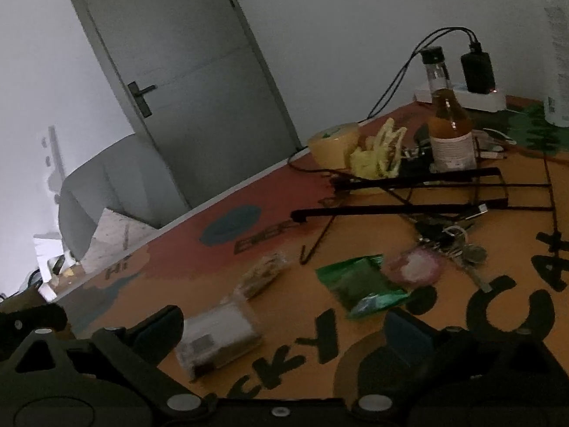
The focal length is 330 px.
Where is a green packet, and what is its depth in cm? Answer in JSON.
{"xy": [364, 292], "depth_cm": 21.9}
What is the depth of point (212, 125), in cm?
185.9
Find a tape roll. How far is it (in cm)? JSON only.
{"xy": [330, 146], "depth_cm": 42.8}
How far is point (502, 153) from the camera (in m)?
0.322
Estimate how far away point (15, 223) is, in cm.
161.1
